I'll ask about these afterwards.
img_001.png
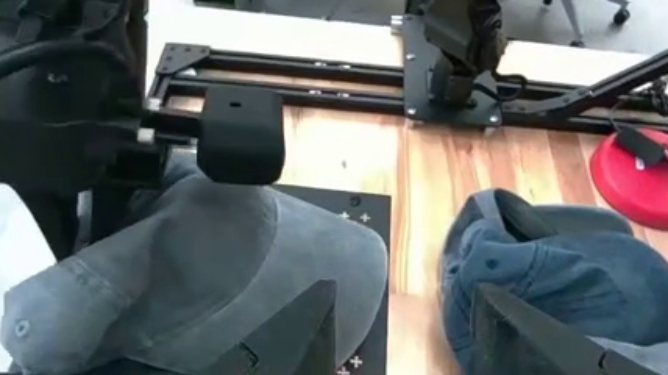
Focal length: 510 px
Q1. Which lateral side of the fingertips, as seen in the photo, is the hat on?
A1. Left.

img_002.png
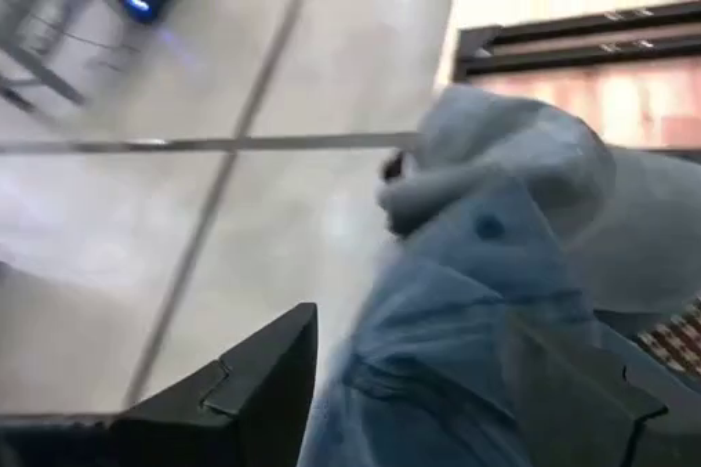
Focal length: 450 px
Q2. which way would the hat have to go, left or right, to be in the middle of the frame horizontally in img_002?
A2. Left.

